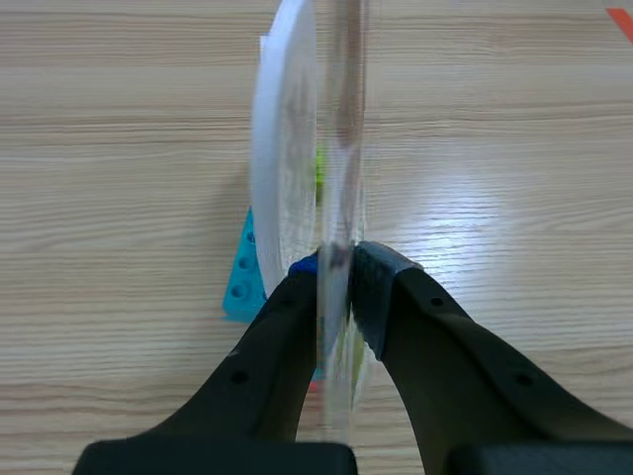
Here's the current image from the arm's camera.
depth from camera for the spot at pixel x=139, y=361
(in centimeters) 20.0
Give me the depth of the cyan brick @ x=243, y=272. (in centimeters) 20.4
depth from camera for the spot at pixel x=521, y=176
(in centimeters) 27.1
Using depth, how far is the cyan brick @ x=243, y=272 from the spot at pixel x=521, y=176? (in centimeters) 20.3
distance camera the spot at pixel x=381, y=350
(in centimeters) 11.2
Check whether the distance from the camera to the spot at pixel x=510, y=387 exceeds 3 centimeters. yes
what is distance of the spot at pixel x=135, y=310 to the camera
(in centimeters) 21.3
How far from the camera would you say the spot at pixel x=527, y=353 is? (in centimeters) 21.1
